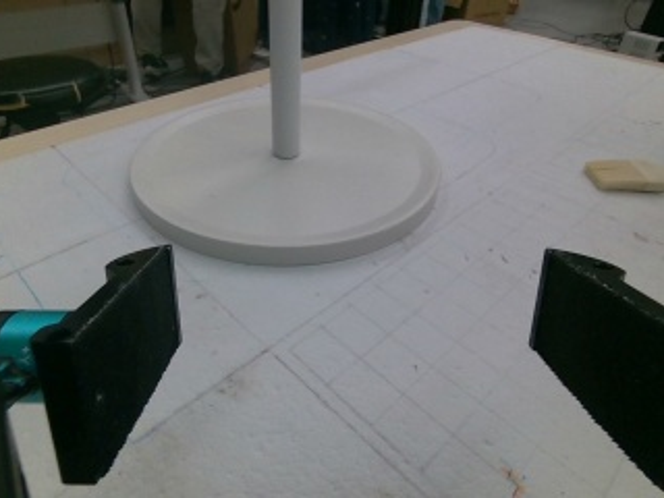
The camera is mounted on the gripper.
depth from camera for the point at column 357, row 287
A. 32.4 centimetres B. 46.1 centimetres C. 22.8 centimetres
C. 22.8 centimetres
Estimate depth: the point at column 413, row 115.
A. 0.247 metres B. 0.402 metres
B. 0.402 metres
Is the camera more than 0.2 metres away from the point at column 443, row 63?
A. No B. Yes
B. Yes
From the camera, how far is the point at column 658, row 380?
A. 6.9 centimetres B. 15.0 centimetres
A. 6.9 centimetres
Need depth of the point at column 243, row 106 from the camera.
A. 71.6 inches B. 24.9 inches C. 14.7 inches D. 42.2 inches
C. 14.7 inches
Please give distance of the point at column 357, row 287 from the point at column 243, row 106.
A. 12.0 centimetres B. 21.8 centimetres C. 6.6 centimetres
B. 21.8 centimetres
